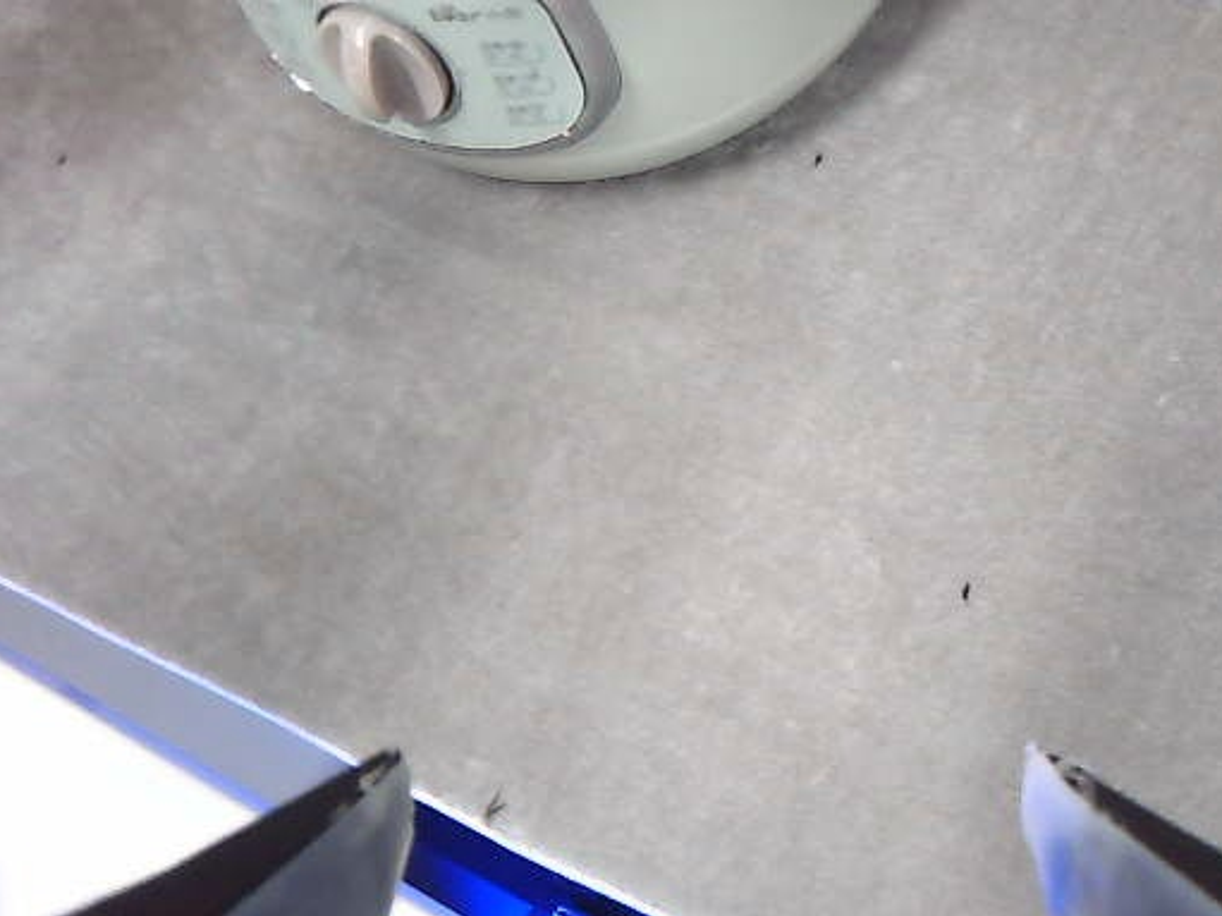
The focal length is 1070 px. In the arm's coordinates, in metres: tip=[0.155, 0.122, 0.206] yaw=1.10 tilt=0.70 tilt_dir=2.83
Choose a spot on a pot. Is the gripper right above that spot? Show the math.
Pot: at (675, 99)
Going straight down, the gripper lands at: (817, 864)
Error right in the picture ~ -0.039 m
Error up in the picture ~ 0.226 m
Picture right, in the arm's axes = (cos(yaw), sin(yaw)) = (cos(1.10), sin(1.10)) = (0.454, 0.891)
Picture up, in the arm's axes = (-sin(yaw), cos(yaw)) = (-0.891, 0.454)
Move = error right * picture right + error up * picture up = -0.039 * (0.454, 0.891) + 0.226 * (-0.891, 0.454) = (-0.219, 0.068) m
Target = tip + move = (0.155, 0.122) + (-0.219, 0.068) = (-0.064, 0.190) m
Distance to move = sqrt((-0.219)**2 + 0.068**2) = 0.229 m
Lined up (within 0.02 m)? 0.229 >= 0.02, so no
